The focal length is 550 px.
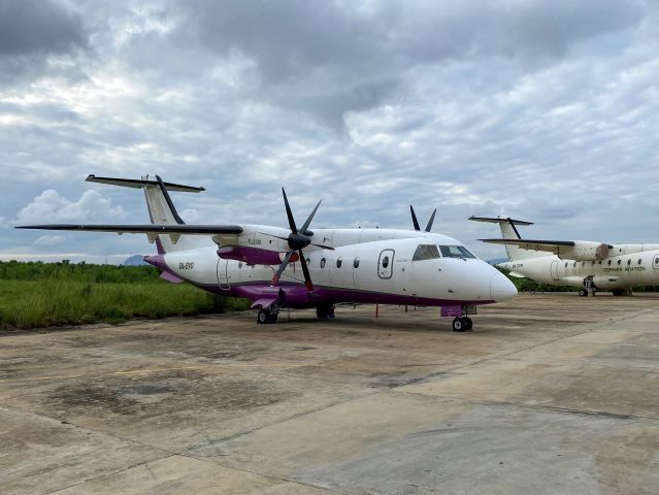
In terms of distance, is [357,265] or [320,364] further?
[357,265]

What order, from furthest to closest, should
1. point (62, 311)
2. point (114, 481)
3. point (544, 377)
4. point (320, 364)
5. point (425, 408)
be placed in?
point (62, 311) > point (320, 364) > point (544, 377) > point (425, 408) > point (114, 481)

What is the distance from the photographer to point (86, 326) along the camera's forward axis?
16.4 meters

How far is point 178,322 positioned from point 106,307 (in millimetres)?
2399

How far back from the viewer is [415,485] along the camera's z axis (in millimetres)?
3857

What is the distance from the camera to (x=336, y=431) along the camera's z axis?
206 inches

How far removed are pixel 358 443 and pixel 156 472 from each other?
5.56 feet

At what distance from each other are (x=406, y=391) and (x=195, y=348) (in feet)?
20.1

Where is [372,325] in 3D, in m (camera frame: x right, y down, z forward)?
(1.33, 2.39, 16.97)

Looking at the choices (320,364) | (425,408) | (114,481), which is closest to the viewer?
(114,481)

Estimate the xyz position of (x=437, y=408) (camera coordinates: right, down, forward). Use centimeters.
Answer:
(118, 176, 603)

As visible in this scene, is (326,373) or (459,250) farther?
(459,250)

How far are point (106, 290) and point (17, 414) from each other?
14395 mm

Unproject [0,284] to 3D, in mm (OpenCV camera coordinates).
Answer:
(-14284, 1590, 24031)

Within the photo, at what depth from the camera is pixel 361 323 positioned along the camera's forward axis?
17797 millimetres

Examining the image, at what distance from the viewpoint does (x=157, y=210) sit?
74.0ft

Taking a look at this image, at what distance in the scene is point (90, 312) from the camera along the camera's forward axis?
17.5 meters

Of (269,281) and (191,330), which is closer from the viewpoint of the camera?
(191,330)

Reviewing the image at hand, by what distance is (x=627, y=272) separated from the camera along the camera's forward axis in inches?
1324

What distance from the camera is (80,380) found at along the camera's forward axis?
26.8ft

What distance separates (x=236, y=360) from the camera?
10008mm

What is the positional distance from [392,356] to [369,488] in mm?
6574

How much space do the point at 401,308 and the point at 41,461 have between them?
20934mm
